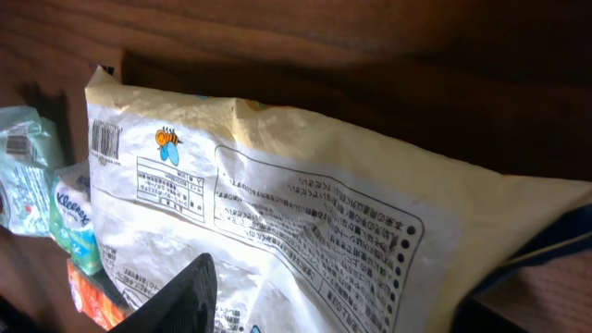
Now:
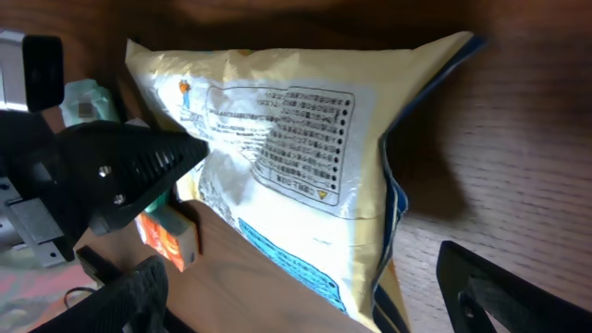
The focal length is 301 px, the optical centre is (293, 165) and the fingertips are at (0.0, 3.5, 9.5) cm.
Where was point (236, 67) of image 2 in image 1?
[247, 129]
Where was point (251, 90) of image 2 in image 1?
[276, 169]
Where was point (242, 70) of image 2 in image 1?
[258, 135]
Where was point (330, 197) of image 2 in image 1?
out of view
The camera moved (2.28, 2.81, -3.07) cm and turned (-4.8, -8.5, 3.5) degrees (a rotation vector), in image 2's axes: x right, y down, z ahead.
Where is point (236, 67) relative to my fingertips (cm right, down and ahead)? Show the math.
Same point in image 1: (247, 129)
Lens distortion: small
Corrected for the turn = (247, 129) rotated by (4.8, 8.5, -3.5) degrees = (289, 105)
Disparity in x = 289 - 236 = 53 px
Pixels from centre = 289 - 293 = -4 px
Depth = (focal length × move right - pixels from centre × move ahead) / disparity = (301 × 2.28 - (-4) × (-3.07)) / 53 = (686.28 - 12.28) / 53 = 674 / 53 = 12.7 cm
Right of the camera = (x - centre x) × depth / focal length = (236 - 293) × 12.7 / 301 = -2.4 cm
Down from the camera = (y - centre y) × depth / focal length = (67 - 165) × 12.7 / 301 = -4.1 cm
From the fingertips = (right, down, depth) - fingertips = (-2.4, -4.1, 12.7) - (0.0, 3.5, 9.5) = (-2.4, -7.6, 3.2) cm
If I closed now, would that point be between the fingertips? no
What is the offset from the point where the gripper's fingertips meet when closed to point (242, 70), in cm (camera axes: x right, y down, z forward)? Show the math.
Same point in image 1: (258, 135)
Lens distortion: small
Corrected for the turn = (258, 135) rotated by (4.8, 8.5, -3.5) degrees = (300, 110)
Disparity in x = 300 - 242 = 58 px
Pixels from centre = 300 - 293 = 7 px
Depth = (focal length × move right - pixels from centre × move ahead) / disparity = (301 × 2.28 - 7 × (-3.07)) / 58 = (686.28 - (-21.49)) / 58 = 707.77 / 58 = 12.2 cm
Right of the camera = (x - centre x) × depth / focal length = (242 - 293) × 12.2 / 301 = -2.1 cm
Down from the camera = (y - centre y) × depth / focal length = (70 - 165) × 12.2 / 301 = -3.9 cm
From the fingertips = (right, down, depth) - fingertips = (-2.1, -3.9, 12.2) - (0.0, 3.5, 9.5) = (-2.1, -7.4, 2.7) cm
If I closed now, would that point be between the fingertips? no
